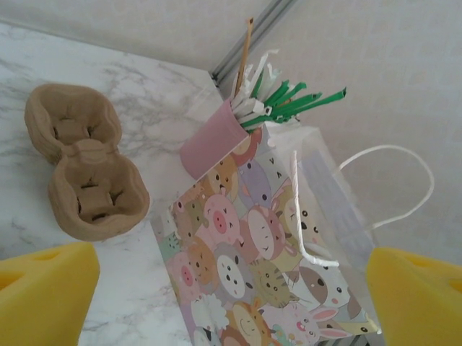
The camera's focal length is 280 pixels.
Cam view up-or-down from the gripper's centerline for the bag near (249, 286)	Down.
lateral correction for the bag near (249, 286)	Right.
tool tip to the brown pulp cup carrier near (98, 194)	33.4 centimetres.
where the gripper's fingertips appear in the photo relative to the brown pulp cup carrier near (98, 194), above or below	Below.
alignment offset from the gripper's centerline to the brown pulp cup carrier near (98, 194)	Left 18.2 centimetres / down 14.1 centimetres.
